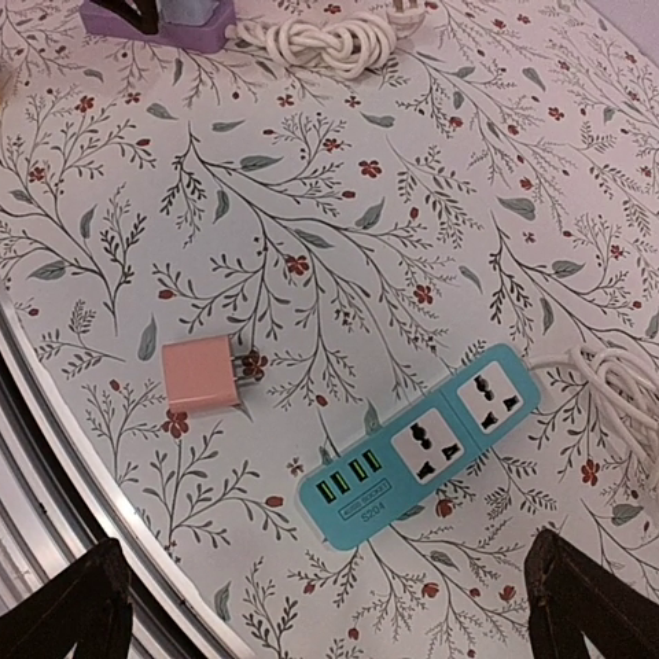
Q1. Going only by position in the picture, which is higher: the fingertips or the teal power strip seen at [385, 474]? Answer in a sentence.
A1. In the picture, the teal power strip seen at [385, 474] appears higher than the fingertips.

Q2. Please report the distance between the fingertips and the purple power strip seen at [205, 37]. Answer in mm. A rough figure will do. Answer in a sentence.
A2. From the end effector fingertips to the purple power strip seen at [205, 37] it is 405 millimeters.

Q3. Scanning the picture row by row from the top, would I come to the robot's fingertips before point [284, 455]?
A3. No.

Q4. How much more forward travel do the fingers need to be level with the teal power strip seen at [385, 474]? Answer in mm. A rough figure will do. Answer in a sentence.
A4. Ignoring sideways offset, the teal power strip seen at [385, 474] is ahead of the fingertips along the approach axis by 135 millimeters.

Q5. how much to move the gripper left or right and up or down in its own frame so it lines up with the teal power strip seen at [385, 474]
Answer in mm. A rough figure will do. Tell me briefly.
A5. You'd move 35 millimeters right and 96 millimeters down.

